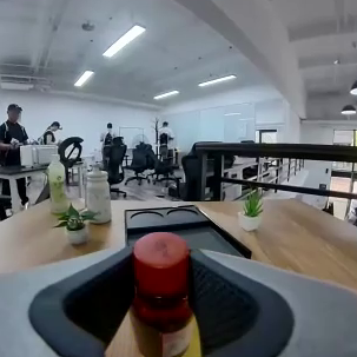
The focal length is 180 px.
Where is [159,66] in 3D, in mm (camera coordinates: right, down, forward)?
(-523, -3301, 4654)

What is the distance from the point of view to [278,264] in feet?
1.155

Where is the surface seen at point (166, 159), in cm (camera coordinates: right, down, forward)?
(-27.7, -44.4, 417.3)

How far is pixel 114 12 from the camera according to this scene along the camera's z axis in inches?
91.79

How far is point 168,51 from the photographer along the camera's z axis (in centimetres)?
388.7

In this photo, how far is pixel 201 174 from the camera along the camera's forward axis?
4.304ft

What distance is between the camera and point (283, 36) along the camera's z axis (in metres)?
2.752

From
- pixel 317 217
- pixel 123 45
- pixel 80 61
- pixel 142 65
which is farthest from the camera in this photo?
pixel 142 65

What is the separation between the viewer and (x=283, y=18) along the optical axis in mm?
2410

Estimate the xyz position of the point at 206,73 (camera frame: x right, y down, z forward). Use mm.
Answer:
(888, -3130, 4814)

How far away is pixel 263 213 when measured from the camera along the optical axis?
0.634m

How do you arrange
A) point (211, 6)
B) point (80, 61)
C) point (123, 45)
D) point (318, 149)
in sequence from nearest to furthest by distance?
1. point (318, 149)
2. point (211, 6)
3. point (123, 45)
4. point (80, 61)

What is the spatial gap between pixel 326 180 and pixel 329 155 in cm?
687.0

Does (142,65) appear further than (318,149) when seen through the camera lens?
Yes

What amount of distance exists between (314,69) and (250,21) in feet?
12.171

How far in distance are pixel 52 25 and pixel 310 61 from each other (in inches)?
240.00

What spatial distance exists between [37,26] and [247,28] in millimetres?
3830

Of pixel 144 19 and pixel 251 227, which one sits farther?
pixel 144 19

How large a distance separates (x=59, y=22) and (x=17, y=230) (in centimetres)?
403.3

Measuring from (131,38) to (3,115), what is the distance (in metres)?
4.587

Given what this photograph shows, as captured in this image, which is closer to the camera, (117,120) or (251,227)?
(251,227)

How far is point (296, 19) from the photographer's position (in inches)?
92.75

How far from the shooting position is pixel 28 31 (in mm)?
2186
